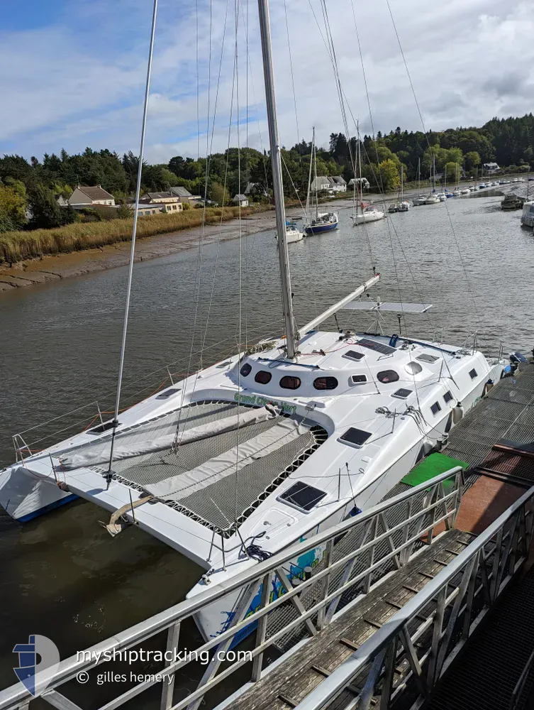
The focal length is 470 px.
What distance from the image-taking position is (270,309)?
29.2 m

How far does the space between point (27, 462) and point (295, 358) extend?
7.01m

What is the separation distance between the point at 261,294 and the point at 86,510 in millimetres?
23316

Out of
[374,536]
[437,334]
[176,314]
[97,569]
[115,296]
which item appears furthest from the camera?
[115,296]

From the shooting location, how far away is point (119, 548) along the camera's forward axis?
10492 millimetres

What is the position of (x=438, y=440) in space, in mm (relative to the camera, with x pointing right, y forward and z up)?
(4215, 11500, -2099)

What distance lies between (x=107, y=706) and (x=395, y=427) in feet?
28.2

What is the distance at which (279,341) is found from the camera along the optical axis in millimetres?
14891

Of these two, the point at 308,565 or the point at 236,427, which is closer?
the point at 308,565

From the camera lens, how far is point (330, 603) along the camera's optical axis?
468 centimetres

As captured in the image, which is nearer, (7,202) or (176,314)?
(176,314)

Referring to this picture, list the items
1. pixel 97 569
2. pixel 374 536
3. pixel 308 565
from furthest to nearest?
1. pixel 97 569
2. pixel 308 565
3. pixel 374 536

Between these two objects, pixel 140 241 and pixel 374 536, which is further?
pixel 140 241

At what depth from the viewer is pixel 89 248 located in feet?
190

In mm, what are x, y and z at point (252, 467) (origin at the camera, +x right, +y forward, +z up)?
(-298, 9844, -2363)

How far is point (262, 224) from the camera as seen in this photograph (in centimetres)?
7862

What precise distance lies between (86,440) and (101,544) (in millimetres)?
2403

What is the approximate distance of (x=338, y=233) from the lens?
62.7m

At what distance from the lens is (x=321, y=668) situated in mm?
3852

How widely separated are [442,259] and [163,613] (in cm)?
4032

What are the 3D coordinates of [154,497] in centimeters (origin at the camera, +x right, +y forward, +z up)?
(-213, 883, -268)

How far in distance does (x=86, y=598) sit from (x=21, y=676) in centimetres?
301

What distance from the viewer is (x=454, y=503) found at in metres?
7.06
